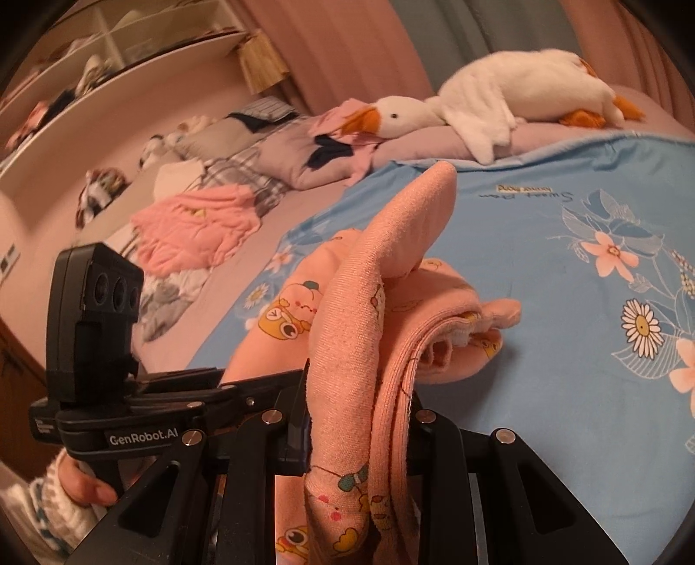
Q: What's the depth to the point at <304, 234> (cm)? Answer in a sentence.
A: The z-distance from the camera to the point at <304, 234> is 60cm.
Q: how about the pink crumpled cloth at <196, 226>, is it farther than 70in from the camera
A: No.
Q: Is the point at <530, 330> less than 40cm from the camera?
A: Yes.
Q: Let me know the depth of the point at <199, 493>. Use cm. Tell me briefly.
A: The camera is separated from the point at <199, 493> by 5cm.
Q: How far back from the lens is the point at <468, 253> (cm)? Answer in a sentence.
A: The point at <468, 253> has a depth from the camera of 33cm.
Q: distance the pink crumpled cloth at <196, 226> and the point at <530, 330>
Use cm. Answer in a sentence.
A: A string stretched from the pink crumpled cloth at <196, 226> to the point at <530, 330> would measure 89cm.
